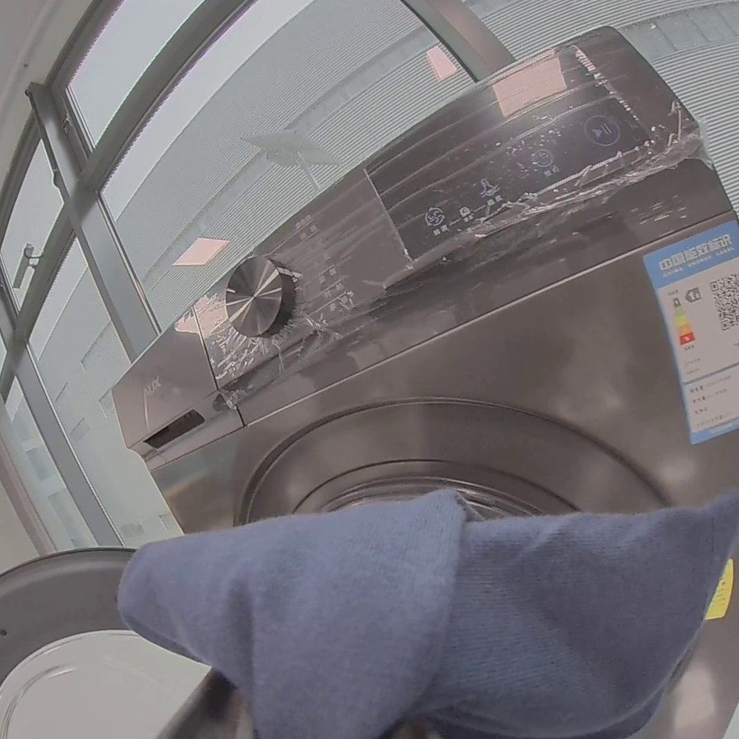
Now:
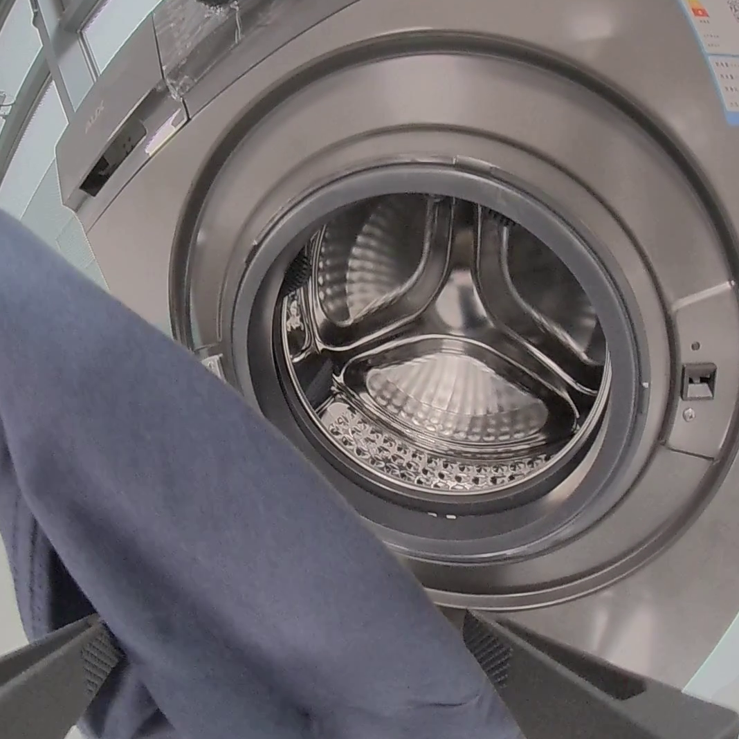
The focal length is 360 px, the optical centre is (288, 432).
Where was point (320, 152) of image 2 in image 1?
[354, 468]
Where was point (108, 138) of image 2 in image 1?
[171, 417]
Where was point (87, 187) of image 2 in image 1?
[152, 442]
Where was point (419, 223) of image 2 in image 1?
hidden
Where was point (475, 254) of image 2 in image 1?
hidden
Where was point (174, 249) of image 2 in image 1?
[237, 509]
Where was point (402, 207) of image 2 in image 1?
hidden
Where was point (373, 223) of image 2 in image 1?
hidden
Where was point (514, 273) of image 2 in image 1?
hidden
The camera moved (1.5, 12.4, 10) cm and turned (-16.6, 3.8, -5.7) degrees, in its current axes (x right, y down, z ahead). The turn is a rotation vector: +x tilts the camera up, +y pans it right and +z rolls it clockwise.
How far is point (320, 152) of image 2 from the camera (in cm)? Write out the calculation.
In image 1: (354, 468)
Lens distortion: too large to triangulate
Depth ≈ 19.0 cm
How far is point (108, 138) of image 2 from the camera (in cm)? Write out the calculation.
In image 1: (171, 417)
Lens distortion: too large to triangulate
Depth ≈ 23.9 cm
